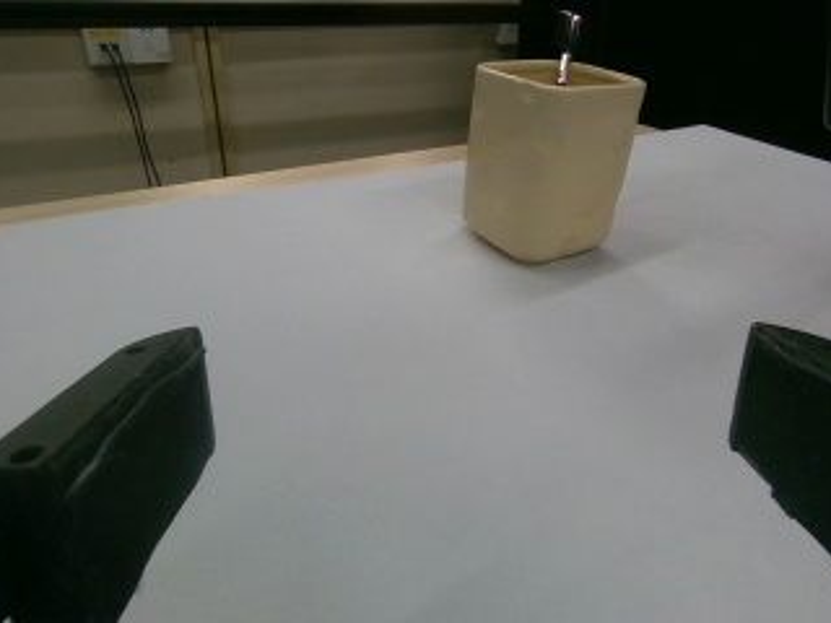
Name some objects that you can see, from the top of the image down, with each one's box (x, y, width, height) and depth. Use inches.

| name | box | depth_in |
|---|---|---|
| metal spoon | [556, 10, 26, 76] | 14.4 |
| white power outlet | [83, 29, 88, 36] | 49.0 |
| beige ceramic cup | [465, 60, 179, 202] | 12.4 |

